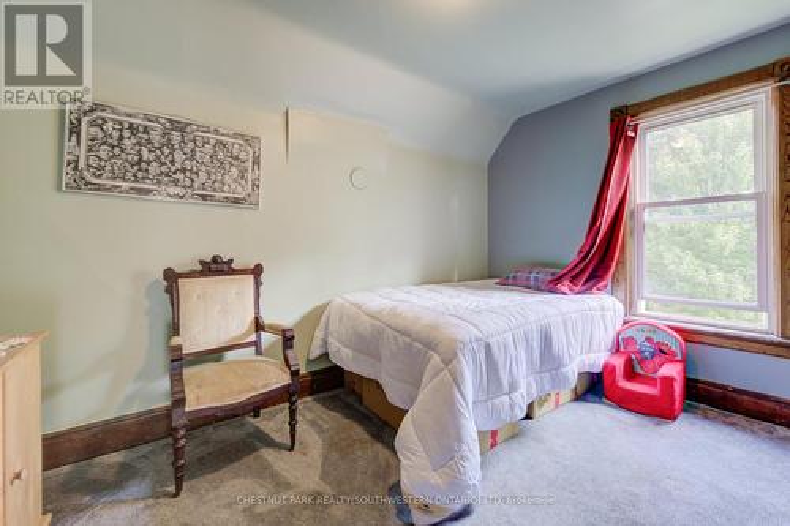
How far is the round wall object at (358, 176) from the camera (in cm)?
287.9
